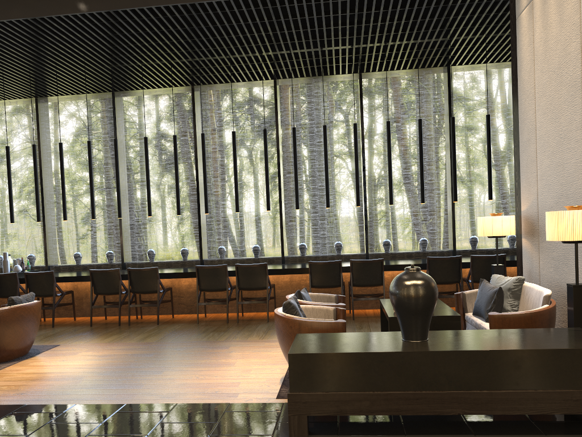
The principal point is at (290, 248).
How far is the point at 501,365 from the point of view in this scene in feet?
9.62

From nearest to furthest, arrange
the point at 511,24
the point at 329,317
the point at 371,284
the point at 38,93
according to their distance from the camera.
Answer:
the point at 329,317
the point at 511,24
the point at 371,284
the point at 38,93

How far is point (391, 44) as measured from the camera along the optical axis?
319 inches

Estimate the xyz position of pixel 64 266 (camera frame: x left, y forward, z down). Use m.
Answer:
(4.29, 9.53, 0.34)

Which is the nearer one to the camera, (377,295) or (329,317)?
(329,317)

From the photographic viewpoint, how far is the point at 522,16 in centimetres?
513

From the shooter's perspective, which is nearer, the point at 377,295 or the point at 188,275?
the point at 377,295

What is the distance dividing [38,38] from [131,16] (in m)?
1.49

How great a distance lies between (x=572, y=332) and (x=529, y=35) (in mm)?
3173

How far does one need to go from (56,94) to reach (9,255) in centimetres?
310

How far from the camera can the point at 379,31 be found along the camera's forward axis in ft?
23.5

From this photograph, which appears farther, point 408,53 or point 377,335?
point 408,53

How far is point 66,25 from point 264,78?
3446 millimetres

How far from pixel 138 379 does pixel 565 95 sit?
14.5 ft

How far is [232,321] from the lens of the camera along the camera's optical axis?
722cm

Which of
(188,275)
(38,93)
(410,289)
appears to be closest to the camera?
(410,289)

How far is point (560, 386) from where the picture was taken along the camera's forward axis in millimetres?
2901

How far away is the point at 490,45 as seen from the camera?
7.66m

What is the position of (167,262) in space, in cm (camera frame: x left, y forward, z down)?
(229, 932, 26)

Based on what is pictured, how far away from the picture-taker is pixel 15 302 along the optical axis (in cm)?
536

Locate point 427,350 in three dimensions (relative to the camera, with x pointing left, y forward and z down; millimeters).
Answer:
(-809, 2990, 605)

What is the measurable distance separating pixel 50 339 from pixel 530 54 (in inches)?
253

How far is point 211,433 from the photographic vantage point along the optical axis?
3.19 meters
